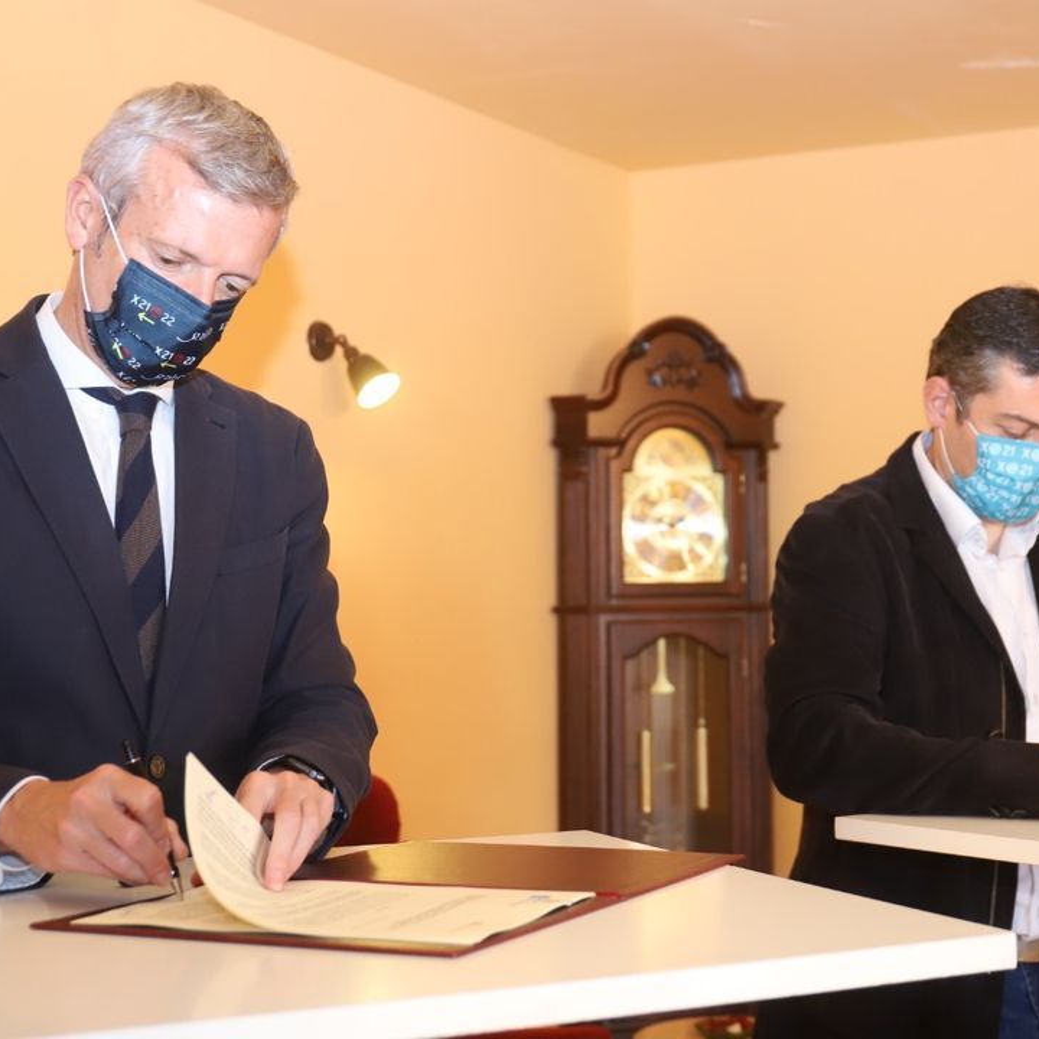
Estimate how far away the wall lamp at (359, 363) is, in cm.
408.2
